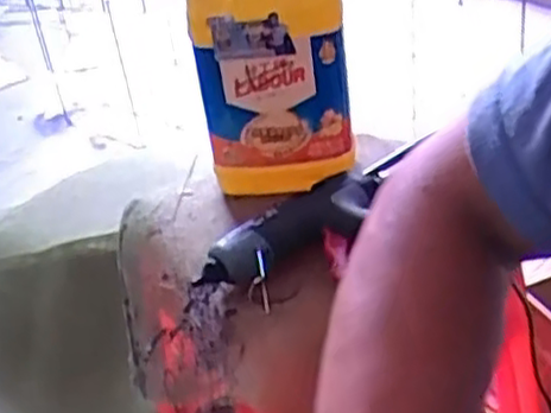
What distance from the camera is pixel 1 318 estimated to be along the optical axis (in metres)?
1.26

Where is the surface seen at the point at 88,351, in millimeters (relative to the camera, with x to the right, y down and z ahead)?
(-262, 203, 1172)

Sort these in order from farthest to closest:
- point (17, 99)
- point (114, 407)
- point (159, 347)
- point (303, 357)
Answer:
point (17, 99) > point (114, 407) > point (159, 347) > point (303, 357)

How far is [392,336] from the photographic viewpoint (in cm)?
37.4

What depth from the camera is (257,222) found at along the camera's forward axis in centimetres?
72.7

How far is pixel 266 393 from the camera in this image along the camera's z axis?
65.9 centimetres

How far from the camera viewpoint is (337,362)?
38.3 cm

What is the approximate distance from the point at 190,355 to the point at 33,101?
5.186 feet

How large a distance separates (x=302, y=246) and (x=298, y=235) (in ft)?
0.04

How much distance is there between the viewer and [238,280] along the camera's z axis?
715 mm

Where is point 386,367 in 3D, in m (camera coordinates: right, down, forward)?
(0.049, 0.070, 0.369)

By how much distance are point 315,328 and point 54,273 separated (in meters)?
0.67

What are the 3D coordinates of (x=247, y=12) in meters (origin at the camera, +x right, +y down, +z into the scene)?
(-0.024, -0.169, 0.721)

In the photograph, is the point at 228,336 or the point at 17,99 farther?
the point at 17,99

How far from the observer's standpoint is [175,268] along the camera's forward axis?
77.3 cm

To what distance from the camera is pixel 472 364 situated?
0.39 metres

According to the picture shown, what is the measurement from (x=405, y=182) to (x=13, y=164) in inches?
68.47

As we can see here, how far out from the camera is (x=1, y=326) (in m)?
1.26

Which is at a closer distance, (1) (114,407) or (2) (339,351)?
(2) (339,351)

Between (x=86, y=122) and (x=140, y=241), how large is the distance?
4.876ft

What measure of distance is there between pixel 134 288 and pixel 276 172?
0.18 metres

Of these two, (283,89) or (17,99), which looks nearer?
(283,89)

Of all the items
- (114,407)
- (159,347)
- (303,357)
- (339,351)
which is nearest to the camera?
(339,351)
